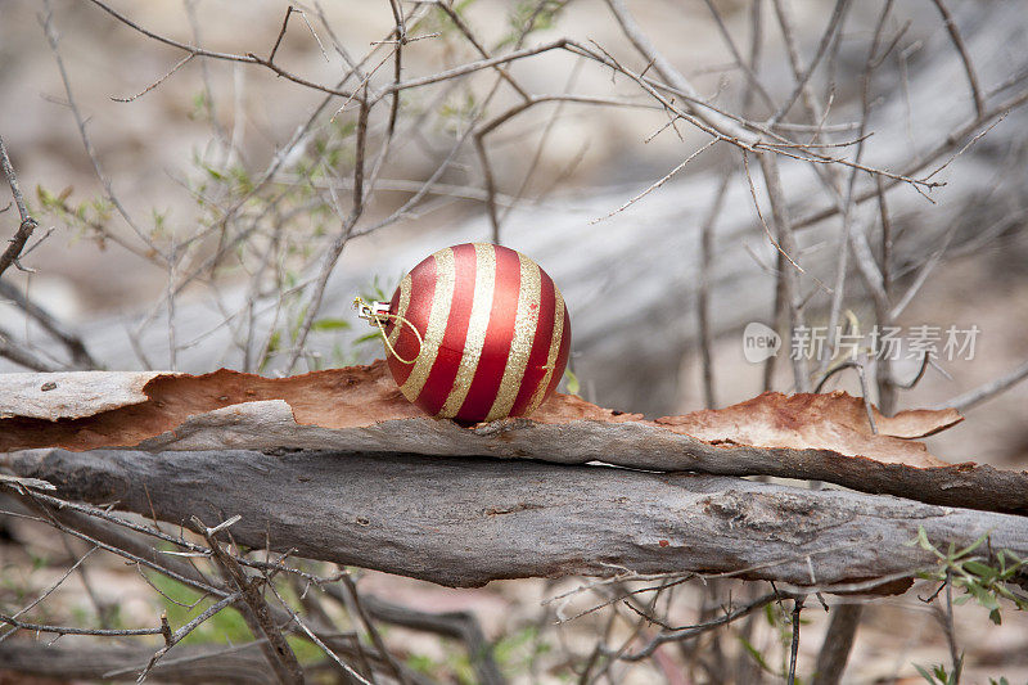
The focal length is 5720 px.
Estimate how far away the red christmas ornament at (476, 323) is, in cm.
175.9
